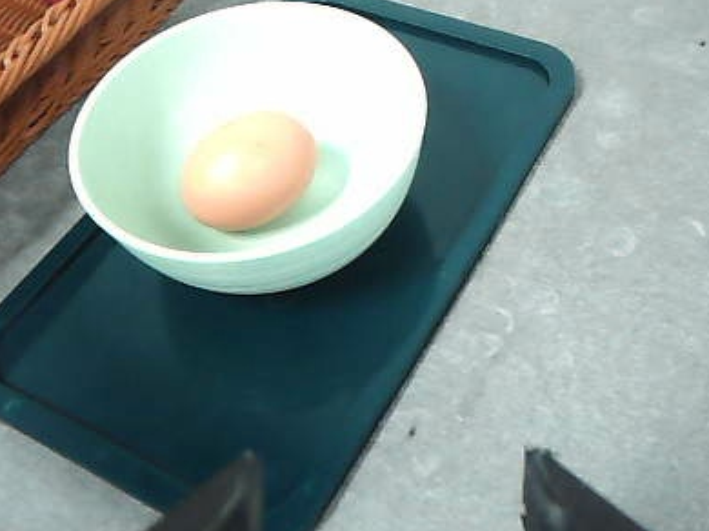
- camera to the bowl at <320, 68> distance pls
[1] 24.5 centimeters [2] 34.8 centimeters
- 2
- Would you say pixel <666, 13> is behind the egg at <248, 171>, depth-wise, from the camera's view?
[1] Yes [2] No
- 1
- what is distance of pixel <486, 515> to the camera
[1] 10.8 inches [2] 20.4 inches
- 1
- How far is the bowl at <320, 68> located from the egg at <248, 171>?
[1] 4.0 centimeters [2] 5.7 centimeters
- 2
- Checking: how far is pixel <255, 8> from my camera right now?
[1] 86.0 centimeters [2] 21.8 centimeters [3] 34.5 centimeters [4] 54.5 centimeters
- 3
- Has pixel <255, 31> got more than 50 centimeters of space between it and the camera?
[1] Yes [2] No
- 2
